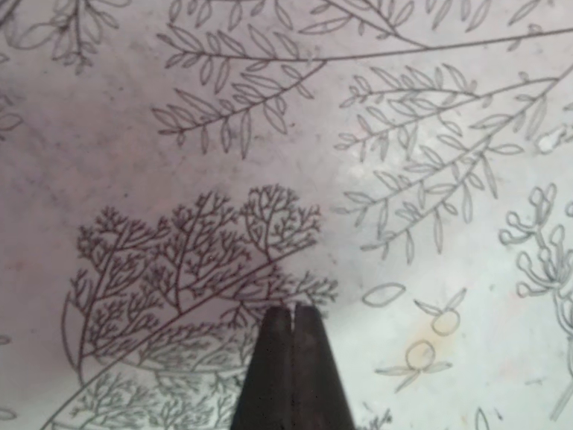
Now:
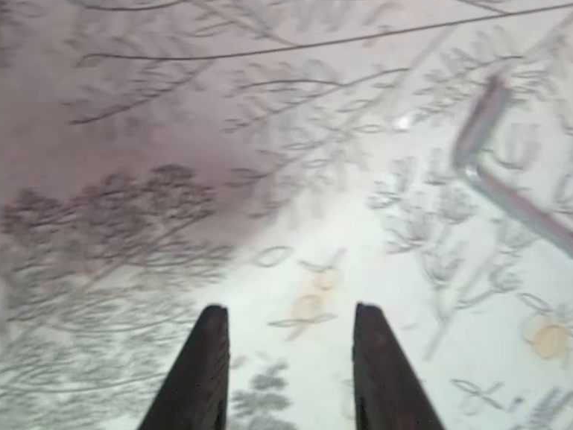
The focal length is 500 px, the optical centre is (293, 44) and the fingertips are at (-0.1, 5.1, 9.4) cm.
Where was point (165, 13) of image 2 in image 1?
[273, 5]
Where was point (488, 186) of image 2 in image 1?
out of view
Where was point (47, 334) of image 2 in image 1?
[126, 373]
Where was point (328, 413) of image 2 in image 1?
out of view
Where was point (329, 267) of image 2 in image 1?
[448, 309]
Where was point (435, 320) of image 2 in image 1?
[567, 375]
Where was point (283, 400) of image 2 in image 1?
out of view
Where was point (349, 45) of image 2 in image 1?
[489, 48]
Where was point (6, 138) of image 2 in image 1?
[86, 148]
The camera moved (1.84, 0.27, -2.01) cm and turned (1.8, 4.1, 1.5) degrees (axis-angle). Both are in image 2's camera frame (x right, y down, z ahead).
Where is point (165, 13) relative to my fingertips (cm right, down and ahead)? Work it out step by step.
Match in image 1: (273, 5)
Lens distortion: small
Corrected for the turn = (273, 5) rotated by (-1.8, -4.1, -1.5) degrees = (236, 22)
Shift in x = 236 - 165 = 71 px
Pixels from centre = 236 - 293 = -57 px
Depth = (focal length * move right - pixels from centre * move ahead) / shift = (500 * 1.84 - (-57) * (-2.01)) / 71 = (920 - 114.57) / 71 = 805.43 / 71 = 11.3 cm
Right of the camera = (x - centre x) * depth / focal length = (165 - 293) * 11.3 / 500 = -2.9 cm
Down from the camera = (y - centre y) * depth / focal length = (13 - 44) * 11.3 / 500 = -0.7 cm
From the fingertips = (right, down, depth) - fingertips = (-2.9, -0.7, 11.3) - (-0.1, 5.1, 9.4) = (-2.8, -5.8, 1.9) cm
Is that point where the fingertips would close? no
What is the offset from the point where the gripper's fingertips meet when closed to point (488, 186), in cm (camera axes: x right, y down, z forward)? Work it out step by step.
Match in image 1: out of view, so can't triangulate
Estimated depth ≈ 13.8 cm
Right of the camera ≈ 5.4 cm
Down from the camera ≈ 3.7 cm
From the fingertips = (right, down, depth) - fingertips = (5.4, 3.7, 13.8) - (-0.1, 5.1, 9.4) = (5.5, -1.4, 4.4) cm
Is that point where the fingertips would close? no
